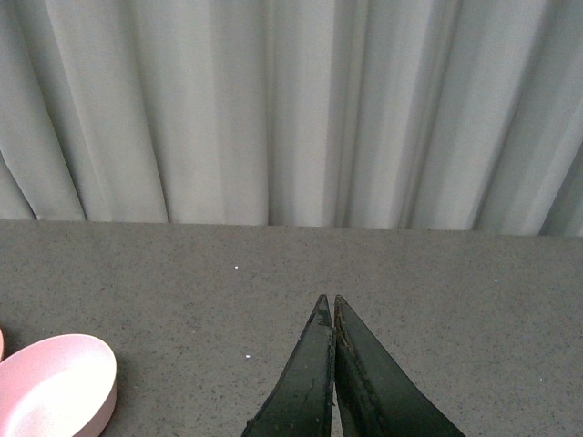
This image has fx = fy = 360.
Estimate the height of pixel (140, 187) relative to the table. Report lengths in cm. 7.1
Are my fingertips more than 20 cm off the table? Yes
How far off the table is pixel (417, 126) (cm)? 17.5
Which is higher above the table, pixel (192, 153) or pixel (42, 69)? pixel (42, 69)
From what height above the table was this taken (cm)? 34.7
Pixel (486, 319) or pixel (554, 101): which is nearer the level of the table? pixel (486, 319)
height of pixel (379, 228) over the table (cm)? 0.0
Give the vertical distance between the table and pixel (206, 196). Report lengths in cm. 5.2
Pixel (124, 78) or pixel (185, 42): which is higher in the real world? pixel (185, 42)
